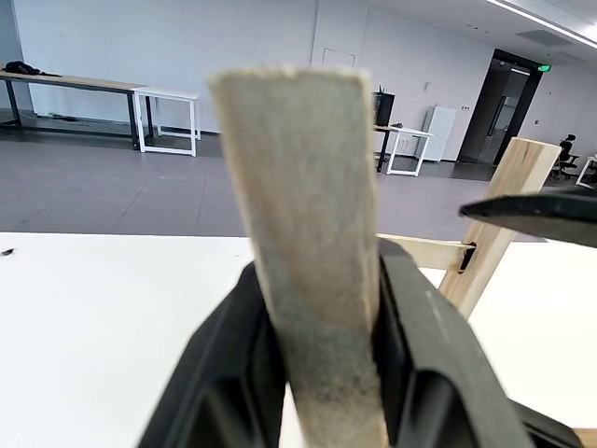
**How far does the camera sit from the pale post at [308, 233]? Report lengths in cm.**
5.6 cm.

**Need to know how much deeper the spot at pixel [42, 384] is than the spot at pixel [349, 361]. Report lengths in cm.**
16.6 cm.

**I need the actual distance from the spot at pixel [394, 284] to the pale post at [308, 233], not the on-screen one. Report lengths in cm.**
2.3 cm.

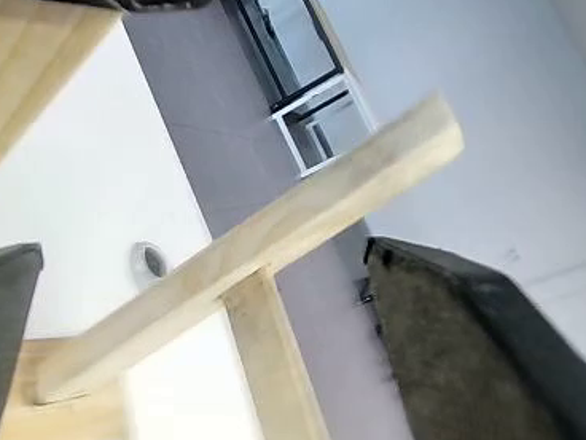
**How far does the camera sit from the crossbar at [271, 241]? Report lengths in cm.**
15.5 cm.

**Need to know how much deeper the spot at pixel [398, 345] is than the spot at pixel [526, 322]. Report lengths in cm.**
2.2 cm.

**I need the actual distance from the spot at pixel [203, 252] to the crossbar at [271, 241], not the on-screen one. Report lengths in cm.**
2.8 cm.

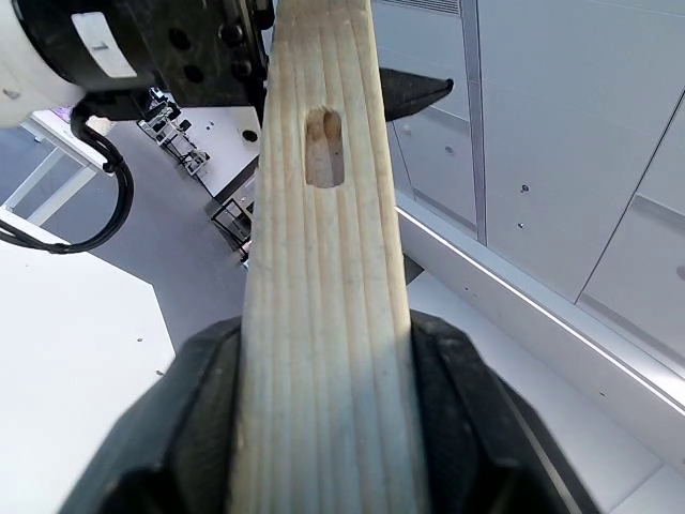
**How far does the camera sit from the slotted wooden leg at [320, 247]? Report lengths in cm.**
9.1 cm.

**Need to know how much deeper the spot at pixel [300, 79] is than the spot at pixel [338, 379]. Report lengths in cm.**
3.8 cm.

**I need the actual distance from the spot at pixel [338, 379] to the slotted wooden leg at [320, 247], not the on-screen one. Report lengths in cm.**
3.6 cm.

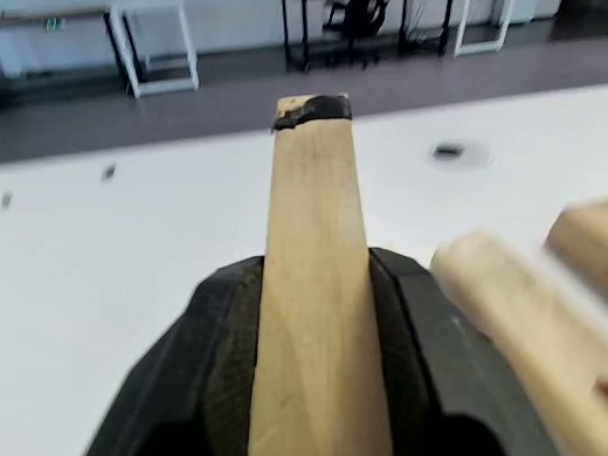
**How far does the camera sit from the spot at pixel [305, 363]? Report lengths in cm.**
7.6 cm.

**I need the actual distance from the spot at pixel [246, 359] to the crossbar at [312, 219], not the on-screen one. Report lengths in cm.**
4.7 cm.

